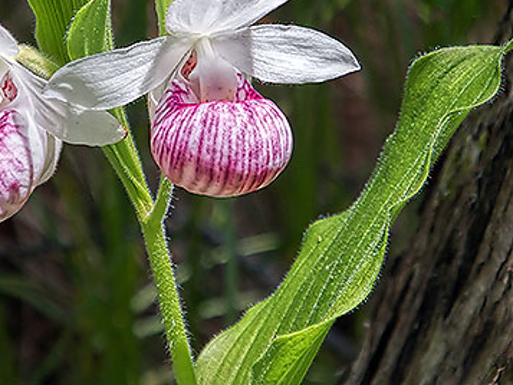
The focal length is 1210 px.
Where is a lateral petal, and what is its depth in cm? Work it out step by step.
Location: (286, 53)
Edges: (213, 45), (359, 65)
Size in pixels = sqrt((359 - 213)**2 + (65 - 45)**2) = 147 px
True size ~ 4.0 cm
Distance from the camera = focal length * true size / size in pixels = 1210 * 4.0 / 147 = 32.9 cm
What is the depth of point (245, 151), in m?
0.30
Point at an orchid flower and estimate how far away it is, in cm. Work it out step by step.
Location: (213, 82)
Edges: (46, 96), (334, 39)
Size in pixels = sqrt((334 - 46)**2 + (96 - 39)**2) = 294 px
True size ~ 7.7 cm
Distance from the camera = focal length * true size / size in pixels = 1210 * 7.7 / 294 = 31.7 cm
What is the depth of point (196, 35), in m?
0.33
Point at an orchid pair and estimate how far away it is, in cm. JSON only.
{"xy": [82, 92], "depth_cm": 31.6}
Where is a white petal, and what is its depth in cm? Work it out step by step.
Location: (117, 73)
Edges: (46, 96), (190, 48)
Size in pixels = sqrt((190 - 46)**2 + (96 - 48)**2) = 152 px
True size ~ 4.0 cm
Distance from the camera = focal length * true size / size in pixels = 1210 * 4.0 / 152 = 31.8 cm
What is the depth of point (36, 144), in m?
0.33
